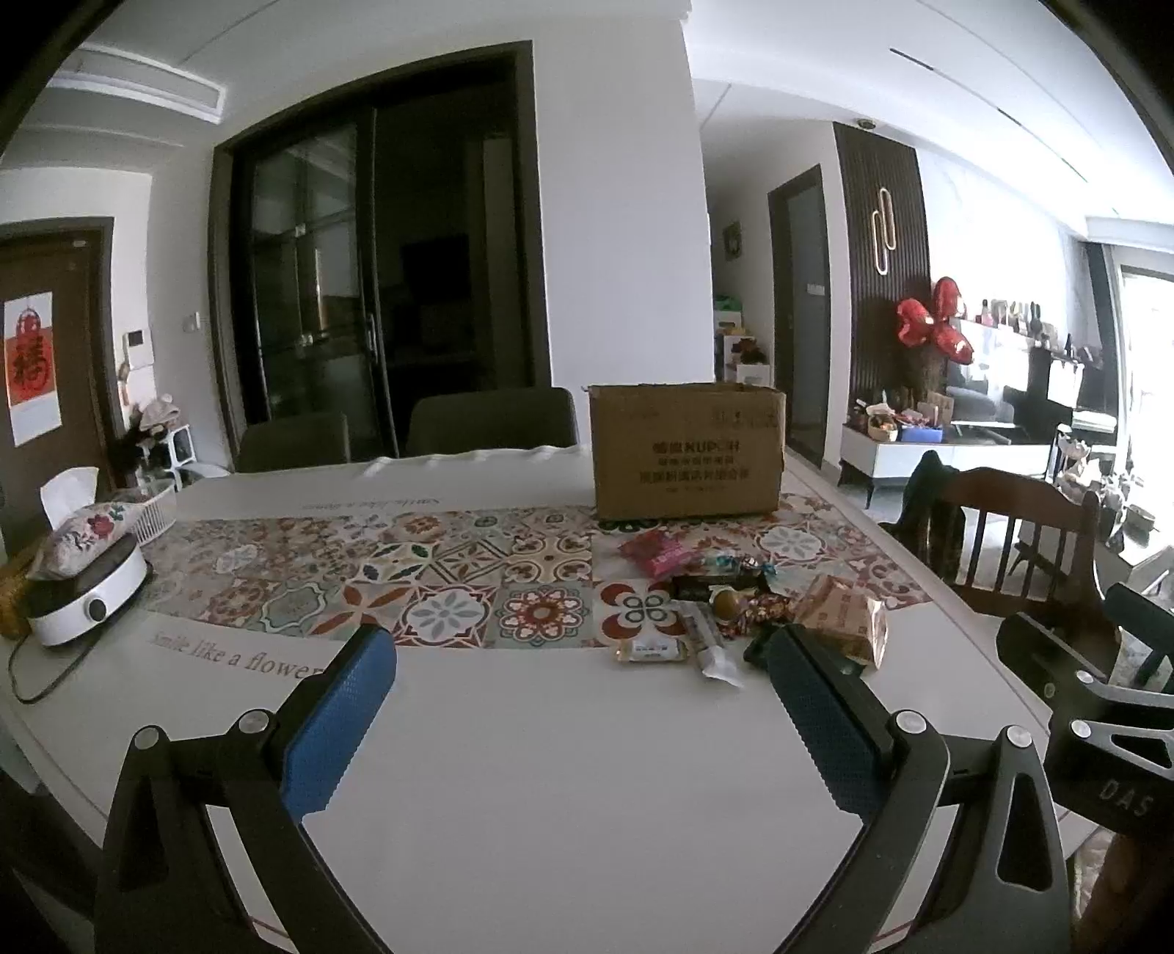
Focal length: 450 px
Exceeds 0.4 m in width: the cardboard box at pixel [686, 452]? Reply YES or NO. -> NO
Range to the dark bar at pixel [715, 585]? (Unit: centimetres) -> ~39.7 cm
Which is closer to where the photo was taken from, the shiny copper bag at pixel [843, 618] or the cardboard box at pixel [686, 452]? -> the shiny copper bag
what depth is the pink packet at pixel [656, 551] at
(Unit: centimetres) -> ~44.5 cm
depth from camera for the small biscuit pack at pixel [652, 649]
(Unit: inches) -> ~13.1 in
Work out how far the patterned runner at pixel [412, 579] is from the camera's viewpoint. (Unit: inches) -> ~17.7 in
